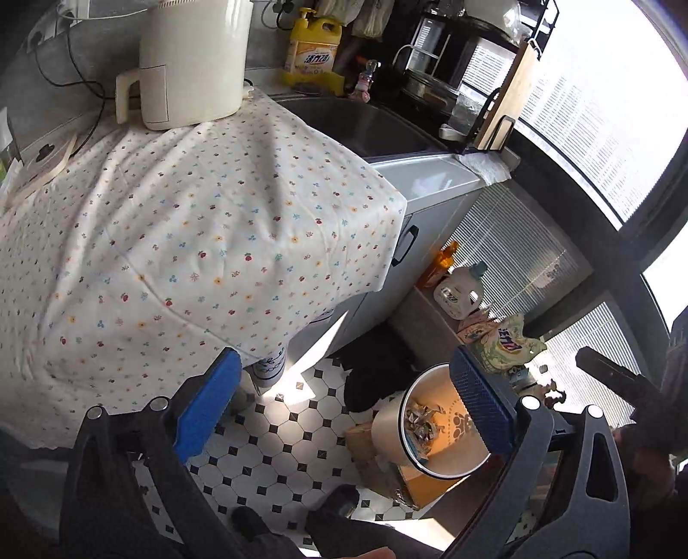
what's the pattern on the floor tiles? white tiles with small black diamonds
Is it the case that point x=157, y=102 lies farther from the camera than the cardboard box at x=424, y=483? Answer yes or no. no
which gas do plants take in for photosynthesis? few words carbon dioxide
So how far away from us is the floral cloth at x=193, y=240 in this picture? 23.6 cm
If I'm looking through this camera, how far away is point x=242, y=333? 30.2 cm
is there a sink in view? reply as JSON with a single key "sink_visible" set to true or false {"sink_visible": true}
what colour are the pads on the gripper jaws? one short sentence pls The gripper pads are blue.
